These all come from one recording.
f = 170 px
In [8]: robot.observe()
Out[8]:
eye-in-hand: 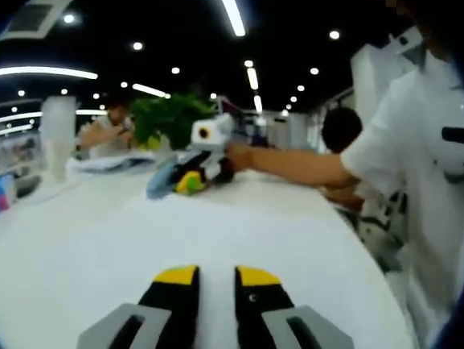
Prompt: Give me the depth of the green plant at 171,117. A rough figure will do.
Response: 0.49 m

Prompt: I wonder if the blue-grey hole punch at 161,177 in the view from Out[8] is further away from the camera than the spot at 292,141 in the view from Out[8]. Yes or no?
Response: no

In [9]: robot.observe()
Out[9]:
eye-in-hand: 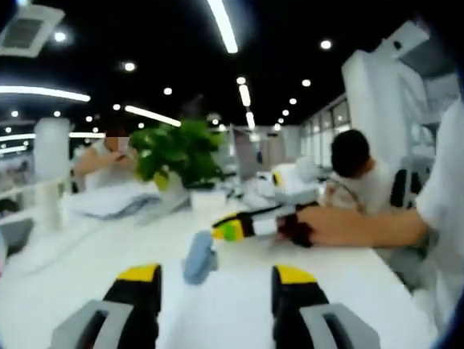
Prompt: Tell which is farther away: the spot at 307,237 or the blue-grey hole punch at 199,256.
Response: the spot at 307,237

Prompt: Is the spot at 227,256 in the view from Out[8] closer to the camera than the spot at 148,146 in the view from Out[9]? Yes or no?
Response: yes

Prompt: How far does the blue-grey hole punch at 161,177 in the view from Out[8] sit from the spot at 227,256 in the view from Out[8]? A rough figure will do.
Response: 0.17 m

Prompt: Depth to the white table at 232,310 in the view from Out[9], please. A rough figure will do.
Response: 0.13 m

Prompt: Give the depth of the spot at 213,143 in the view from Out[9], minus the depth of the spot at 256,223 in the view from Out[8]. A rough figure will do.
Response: 0.34 m

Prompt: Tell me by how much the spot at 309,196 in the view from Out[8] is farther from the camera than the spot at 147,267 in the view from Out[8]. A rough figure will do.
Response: 0.21 m

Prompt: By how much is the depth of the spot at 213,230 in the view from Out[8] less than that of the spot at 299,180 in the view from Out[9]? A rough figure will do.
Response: 0.07 m

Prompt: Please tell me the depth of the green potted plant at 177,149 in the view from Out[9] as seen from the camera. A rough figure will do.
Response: 0.44 m

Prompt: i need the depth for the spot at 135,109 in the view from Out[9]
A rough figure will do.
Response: 4.33 m

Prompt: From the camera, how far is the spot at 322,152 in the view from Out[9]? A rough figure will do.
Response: 4.98 m

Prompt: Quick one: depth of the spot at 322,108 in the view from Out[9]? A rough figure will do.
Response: 4.91 m

